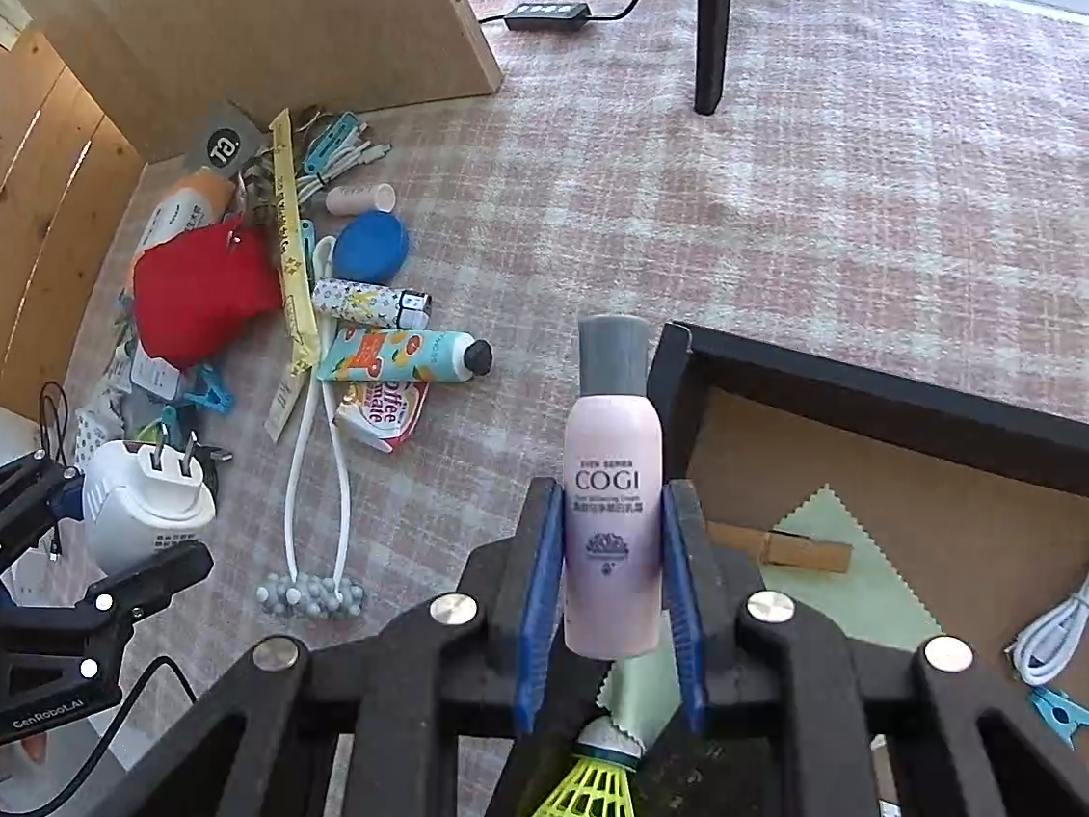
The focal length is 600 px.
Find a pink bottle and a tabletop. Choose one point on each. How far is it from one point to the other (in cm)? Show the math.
Pink bottle: pixel (611, 519), depth ~ 11.3 cm
Tabletop: pixel (945, 162), depth ~ 25.8 cm
Offset in the image plane ~ 21.2 cm
Depth offset = 25.8 - 11.3 = 14.5 cm
Straight-line distance = sqrt(offset in the image plane**2 + depth offset**2) = sqrt(21.2**2 + 14.5**2) = 25.7 cm
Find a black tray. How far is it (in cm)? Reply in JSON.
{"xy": [984, 418], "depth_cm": 17.8}
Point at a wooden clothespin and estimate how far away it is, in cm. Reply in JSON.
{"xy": [788, 548], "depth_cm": 21.5}
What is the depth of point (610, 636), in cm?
11.0
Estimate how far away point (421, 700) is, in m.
0.061
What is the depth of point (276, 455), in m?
0.331
